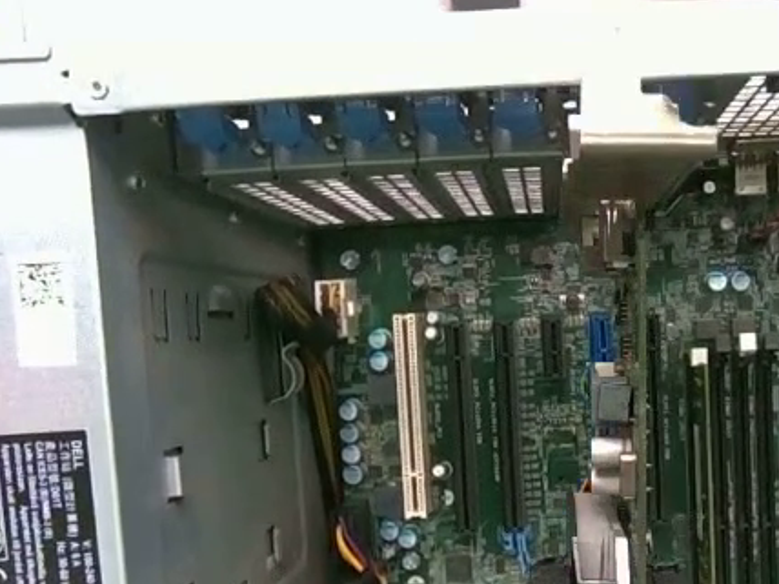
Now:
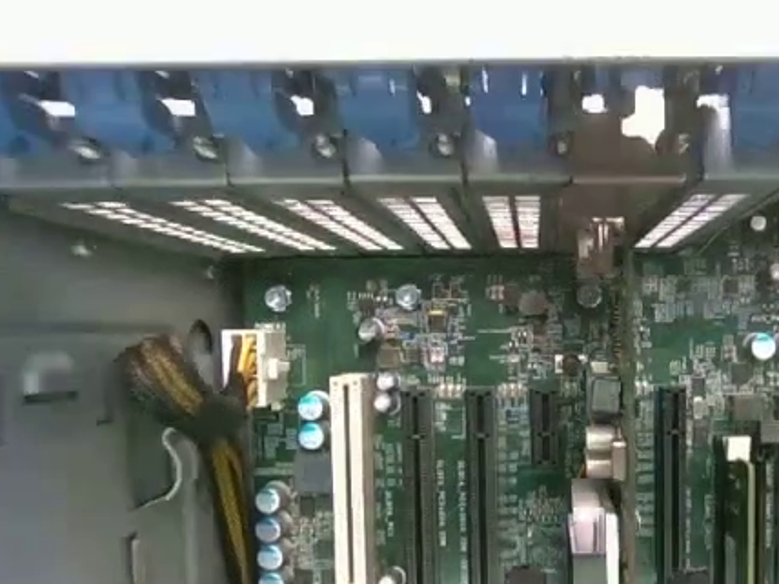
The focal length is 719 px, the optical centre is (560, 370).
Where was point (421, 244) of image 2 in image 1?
[457, 212]
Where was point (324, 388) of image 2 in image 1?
[387, 325]
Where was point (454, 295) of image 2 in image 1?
[481, 252]
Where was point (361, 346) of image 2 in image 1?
[413, 293]
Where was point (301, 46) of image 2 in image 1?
[406, 84]
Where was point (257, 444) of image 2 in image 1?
[338, 371]
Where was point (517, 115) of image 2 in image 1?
[522, 115]
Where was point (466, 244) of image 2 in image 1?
[490, 211]
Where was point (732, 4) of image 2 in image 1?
[633, 51]
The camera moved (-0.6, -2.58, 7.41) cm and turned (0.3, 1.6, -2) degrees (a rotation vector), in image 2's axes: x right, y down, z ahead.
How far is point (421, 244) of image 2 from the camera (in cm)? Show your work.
Same point in image 1: (457, 212)
Lens distortion: small
Without the rotation = (457, 212) rotated by (-0.3, -1.6, 2) degrees = (442, 211)
Shift in y = 211 - 244 = -33 px
Pixels from centre = 211 - 370 = -159 px
Depth = (focal length * move down - pixels from centre * move ahead) / shift = (719 * (-2.58) - (-159) * 7.41) / (-33) = (-1855.02 - (-1178.19)) / (-33) = -676.83 / (-33) = 20.5 cm
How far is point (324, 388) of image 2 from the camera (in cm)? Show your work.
Same point in image 1: (387, 325)
Lens distortion: small
Without the rotation = (387, 325) rotated by (-0.3, -1.6, 2) degrees = (367, 322)
Shift in y = 322 - 388 = -66 px
Pixels from centre = 322 - 370 = -48 px
Depth = (focal length * move down - pixels from centre * move ahead) / shift = (719 * (-2.58) - (-48) * 7.41) / (-66) = (-1855.02 - (-355.68)) / (-66) = -1499.34 / (-66) = 22.7 cm
